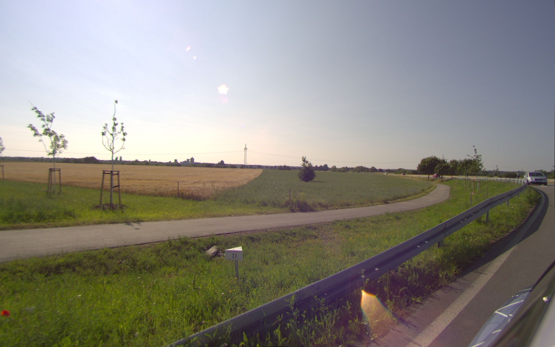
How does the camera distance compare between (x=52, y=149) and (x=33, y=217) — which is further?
(x=52, y=149)

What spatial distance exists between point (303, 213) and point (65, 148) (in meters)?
18.1

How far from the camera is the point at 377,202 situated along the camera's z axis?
25445 mm

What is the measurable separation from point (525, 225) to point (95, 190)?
25.3m

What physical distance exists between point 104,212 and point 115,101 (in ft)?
18.3

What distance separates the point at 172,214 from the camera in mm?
12306

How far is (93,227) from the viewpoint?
8.74 meters

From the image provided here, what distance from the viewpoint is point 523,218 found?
8.81 m

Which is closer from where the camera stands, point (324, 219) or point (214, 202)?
point (324, 219)

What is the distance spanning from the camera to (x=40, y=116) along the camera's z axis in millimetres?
19769

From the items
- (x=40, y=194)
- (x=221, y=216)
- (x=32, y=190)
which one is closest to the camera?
(x=221, y=216)

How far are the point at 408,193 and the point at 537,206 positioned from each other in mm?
25514

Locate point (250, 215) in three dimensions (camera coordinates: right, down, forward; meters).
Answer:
(-1.08, 2.01, 13.32)

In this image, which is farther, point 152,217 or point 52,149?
point 52,149

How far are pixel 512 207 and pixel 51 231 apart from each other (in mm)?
15484

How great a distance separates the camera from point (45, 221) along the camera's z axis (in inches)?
363

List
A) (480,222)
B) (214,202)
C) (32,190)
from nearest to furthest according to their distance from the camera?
1. (480,222)
2. (214,202)
3. (32,190)

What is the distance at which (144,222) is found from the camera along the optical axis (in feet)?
32.8

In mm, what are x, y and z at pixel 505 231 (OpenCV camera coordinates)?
(5840, 1487, 7238)

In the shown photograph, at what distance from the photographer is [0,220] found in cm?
896

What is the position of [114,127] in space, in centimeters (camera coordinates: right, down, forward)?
(-760, -196, 1369)

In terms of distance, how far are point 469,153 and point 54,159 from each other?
44574mm

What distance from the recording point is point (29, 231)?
789 centimetres
